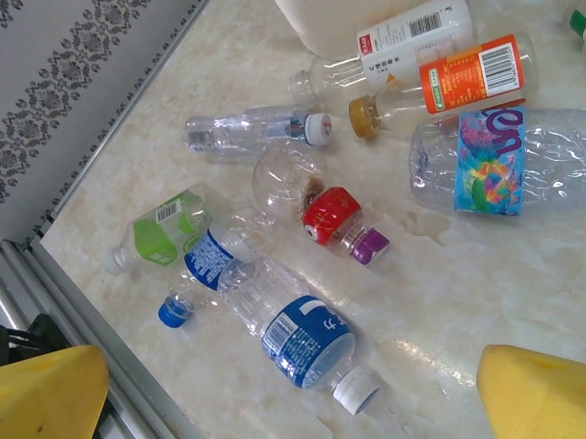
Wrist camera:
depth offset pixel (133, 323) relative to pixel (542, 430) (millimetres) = 373
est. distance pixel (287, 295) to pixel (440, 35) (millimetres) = 275
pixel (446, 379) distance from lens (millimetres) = 289
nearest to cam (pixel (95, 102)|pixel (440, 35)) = pixel (440, 35)
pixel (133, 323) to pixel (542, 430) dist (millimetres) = 450
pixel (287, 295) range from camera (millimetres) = 352
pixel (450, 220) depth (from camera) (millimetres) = 334
